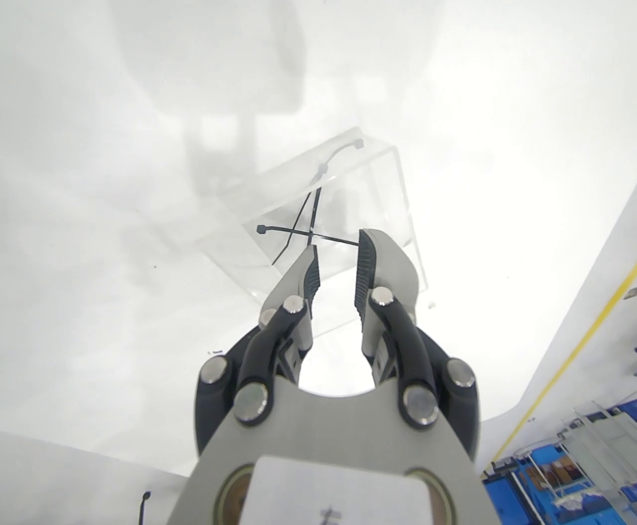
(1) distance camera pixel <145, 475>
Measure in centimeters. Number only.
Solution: 169
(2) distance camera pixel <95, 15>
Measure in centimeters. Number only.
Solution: 8
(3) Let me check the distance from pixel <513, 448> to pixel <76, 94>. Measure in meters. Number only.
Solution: 5.46
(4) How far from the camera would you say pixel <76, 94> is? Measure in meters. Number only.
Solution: 0.09
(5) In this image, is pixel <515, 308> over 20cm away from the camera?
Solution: Yes.
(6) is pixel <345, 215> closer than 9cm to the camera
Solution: No.
